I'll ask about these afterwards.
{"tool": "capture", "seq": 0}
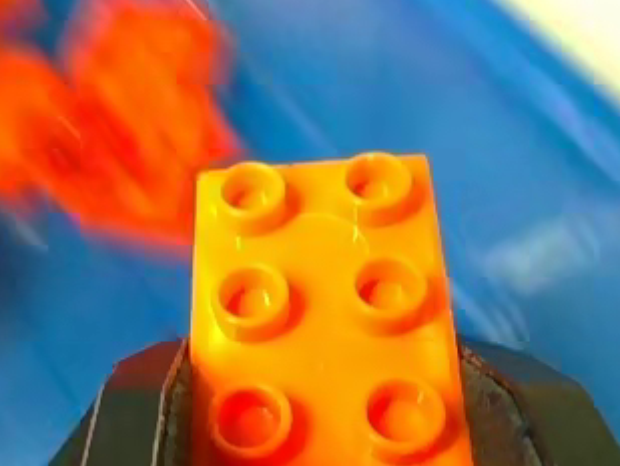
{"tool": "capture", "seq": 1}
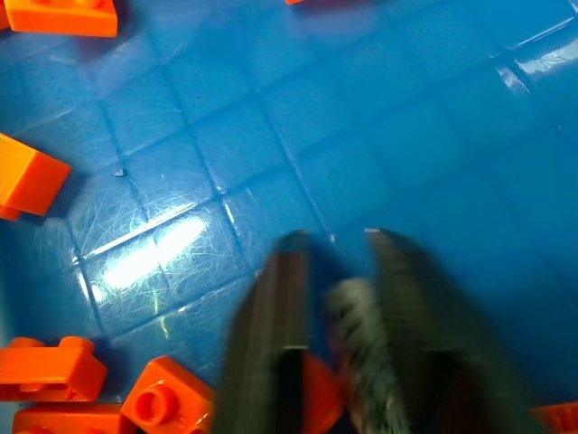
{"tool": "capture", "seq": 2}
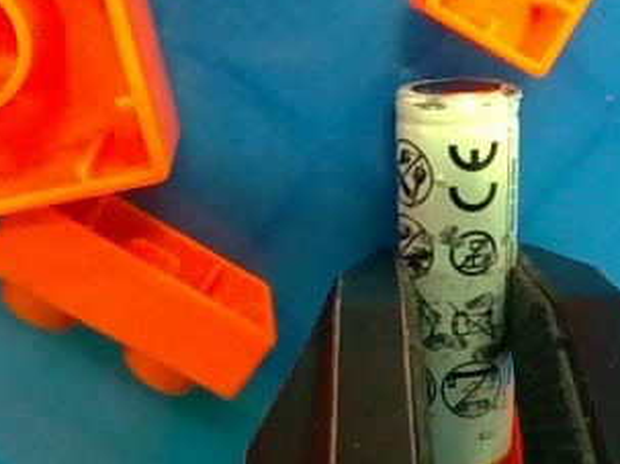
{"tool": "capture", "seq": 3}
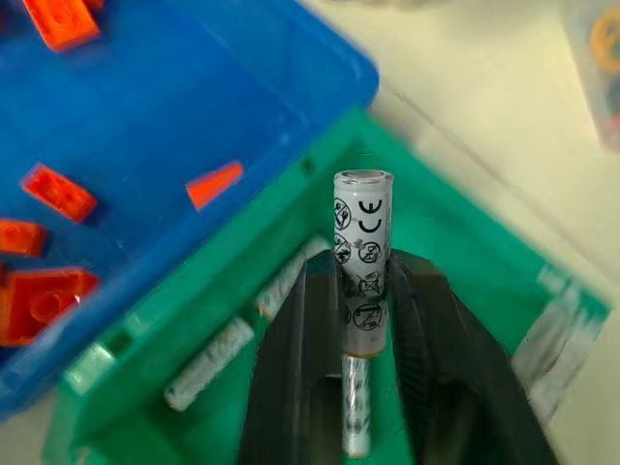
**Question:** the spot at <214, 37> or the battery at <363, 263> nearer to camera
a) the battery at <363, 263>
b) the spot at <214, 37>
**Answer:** a

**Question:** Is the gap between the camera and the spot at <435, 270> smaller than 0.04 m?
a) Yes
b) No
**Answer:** b

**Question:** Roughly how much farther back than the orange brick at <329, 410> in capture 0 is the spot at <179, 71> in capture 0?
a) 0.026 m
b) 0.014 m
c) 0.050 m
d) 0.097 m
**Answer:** d

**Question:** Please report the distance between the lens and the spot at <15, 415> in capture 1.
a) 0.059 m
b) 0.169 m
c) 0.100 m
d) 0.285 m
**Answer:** c

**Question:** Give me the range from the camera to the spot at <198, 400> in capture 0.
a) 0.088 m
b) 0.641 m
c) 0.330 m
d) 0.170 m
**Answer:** a

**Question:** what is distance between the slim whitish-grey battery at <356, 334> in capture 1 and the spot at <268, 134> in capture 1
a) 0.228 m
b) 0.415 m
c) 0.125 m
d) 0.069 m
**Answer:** d

